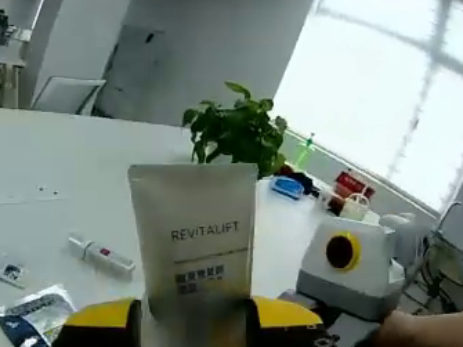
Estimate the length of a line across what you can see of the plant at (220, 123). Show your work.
Real size ≈ 35.9 cm
Opposite edges: (184, 114), (282, 139)
Apparent size = √((282 - 184)² + (139 - 114)²) = 101 px
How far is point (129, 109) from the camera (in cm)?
355.3
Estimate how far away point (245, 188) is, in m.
0.123
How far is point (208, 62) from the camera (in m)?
2.874
